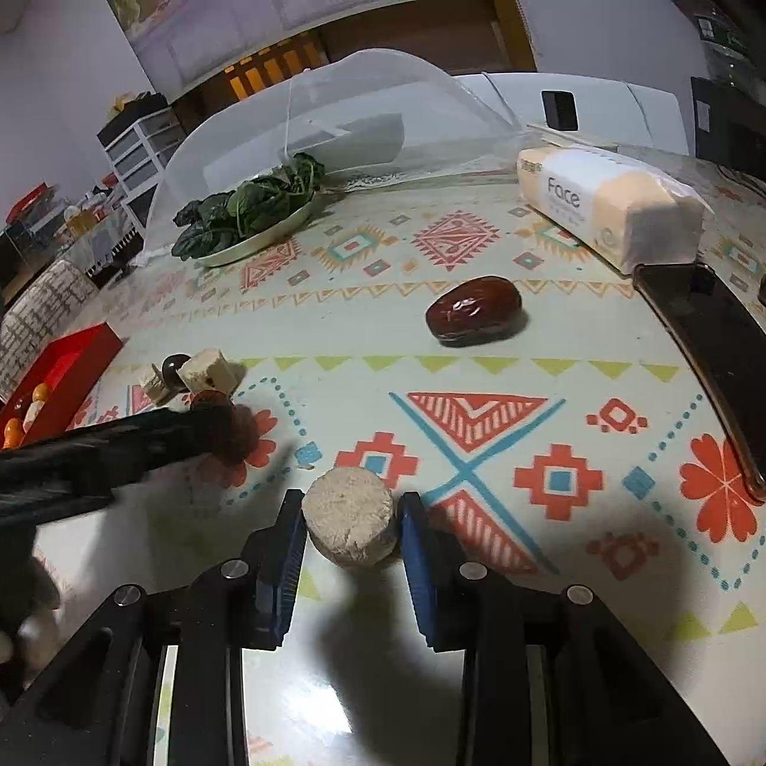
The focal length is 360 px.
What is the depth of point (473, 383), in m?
0.17
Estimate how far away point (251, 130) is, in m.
0.47
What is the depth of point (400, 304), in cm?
22.4
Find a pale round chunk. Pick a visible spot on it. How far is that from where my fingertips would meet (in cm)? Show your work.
Where the fingertips would meet: at (351, 506), depth ≈ 12.9 cm
Pale round chunk: at (349, 506), depth ≈ 10.8 cm
Ahead = object depth − fingertip depth = 10.8 − 12.9 = -2.1 cm
Right of the fingertips ≈ -0.1 cm
Down from the fingertips ≈ -0.6 cm
Straight-line distance = √(ahead² + right² + down²) = √((-2.1)² + (-0.1)² + (-0.6)²) = 2.2 cm
